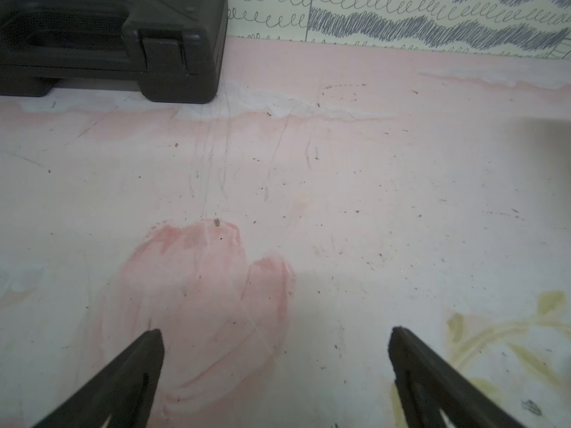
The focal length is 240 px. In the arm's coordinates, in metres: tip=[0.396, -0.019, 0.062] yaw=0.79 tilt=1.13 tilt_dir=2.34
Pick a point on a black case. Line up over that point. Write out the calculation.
Black case: at (10, 44)
Where the gripper would land: (272, 362)
Error right in the image ≈ -0.219 m
Error up in the image ≈ 0.204 m
Image right, in the arm's axes = (cos(yaw), sin(yaw)) = (cos(0.79), sin(0.79)) = (0.704, 0.710)
Image up, in the arm's axes = (-sin(yaw), cos(yaw)) = (-0.710, 0.704)
Move = error right × image right + error up × image up = -0.219 × (0.704, 0.710) + 0.204 × (-0.710, 0.704) = (-0.299, -0.012) m
New position = tip + move = (0.396, -0.019) + (-0.299, -0.012) = (0.097, -0.031) m
Length of the move = √((-0.299)² + (-0.012)²) = 0.299 m
Lined up already (within 0.02 m)? 0.299 ≥ 0.02, so no
